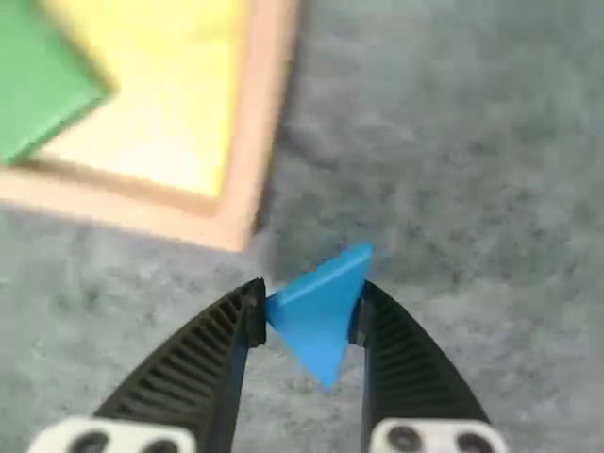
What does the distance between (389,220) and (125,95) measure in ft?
0.250

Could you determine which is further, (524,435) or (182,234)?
(524,435)

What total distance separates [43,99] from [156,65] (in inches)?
1.05

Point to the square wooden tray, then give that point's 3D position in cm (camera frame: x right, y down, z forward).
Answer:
[260, 124], at (-0.9, -2.3, 10.2)

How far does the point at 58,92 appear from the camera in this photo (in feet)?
0.324

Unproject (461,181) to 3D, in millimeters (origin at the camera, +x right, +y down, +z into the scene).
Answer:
(44, -11, 115)

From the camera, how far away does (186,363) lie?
9.2 cm

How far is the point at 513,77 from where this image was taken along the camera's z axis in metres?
0.104

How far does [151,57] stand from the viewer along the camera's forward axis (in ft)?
0.330

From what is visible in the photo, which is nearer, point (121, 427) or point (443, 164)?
point (121, 427)

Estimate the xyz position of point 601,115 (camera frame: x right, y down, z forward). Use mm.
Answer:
(76, -26, 106)

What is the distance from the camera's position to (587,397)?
14.3 centimetres

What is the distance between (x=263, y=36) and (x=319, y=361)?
0.088 m

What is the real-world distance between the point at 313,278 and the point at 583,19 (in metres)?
0.088

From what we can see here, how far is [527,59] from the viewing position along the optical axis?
102 millimetres

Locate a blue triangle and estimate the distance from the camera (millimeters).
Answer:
[326, 326], 119 millimeters

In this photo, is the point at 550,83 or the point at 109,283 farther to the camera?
the point at 109,283

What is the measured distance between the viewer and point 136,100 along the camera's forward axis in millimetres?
106

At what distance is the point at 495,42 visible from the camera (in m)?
0.101
